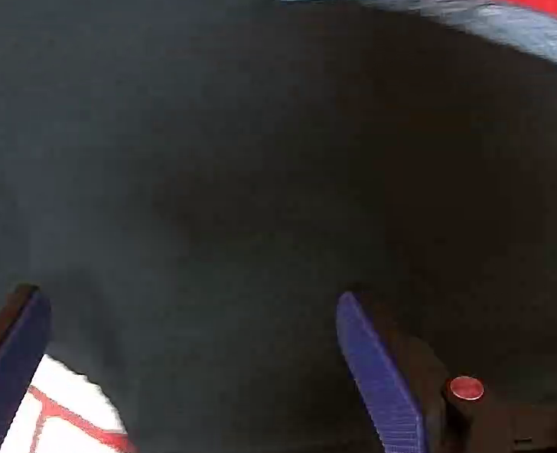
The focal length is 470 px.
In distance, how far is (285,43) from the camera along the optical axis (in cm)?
17.7

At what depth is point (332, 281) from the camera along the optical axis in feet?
0.578

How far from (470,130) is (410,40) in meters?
0.046

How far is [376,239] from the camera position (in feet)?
0.586

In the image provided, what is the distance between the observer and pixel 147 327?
0.170 metres

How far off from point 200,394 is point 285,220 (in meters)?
0.073

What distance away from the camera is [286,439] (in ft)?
0.565

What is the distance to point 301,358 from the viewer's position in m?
0.173

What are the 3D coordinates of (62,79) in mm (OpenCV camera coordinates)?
(-88, -60, 171)

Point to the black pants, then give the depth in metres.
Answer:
(228, 173), 0.174 metres

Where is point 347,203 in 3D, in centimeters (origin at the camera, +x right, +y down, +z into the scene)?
(2.6, -0.8, 17.8)

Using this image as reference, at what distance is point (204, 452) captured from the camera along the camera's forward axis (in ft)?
0.561

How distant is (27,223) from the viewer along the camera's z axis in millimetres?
169

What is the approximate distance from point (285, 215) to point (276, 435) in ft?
0.282

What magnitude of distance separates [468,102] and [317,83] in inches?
2.74
